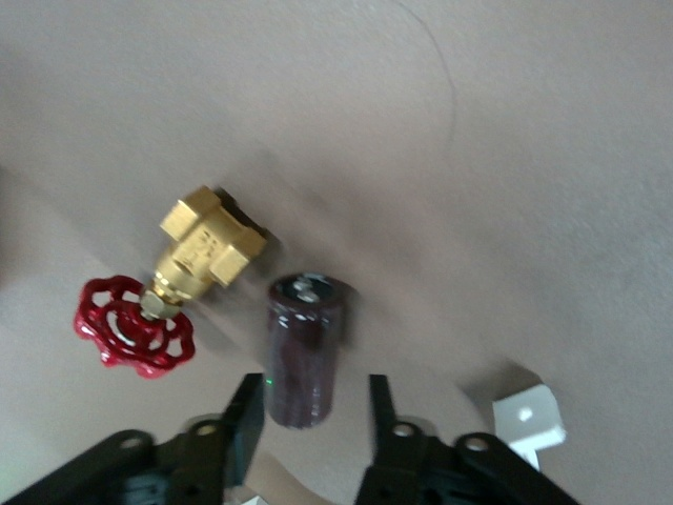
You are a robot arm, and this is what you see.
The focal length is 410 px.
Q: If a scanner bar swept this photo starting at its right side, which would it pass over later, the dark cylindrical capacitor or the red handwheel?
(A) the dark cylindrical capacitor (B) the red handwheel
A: (B)
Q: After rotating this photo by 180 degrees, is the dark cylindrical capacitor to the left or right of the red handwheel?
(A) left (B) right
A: (A)
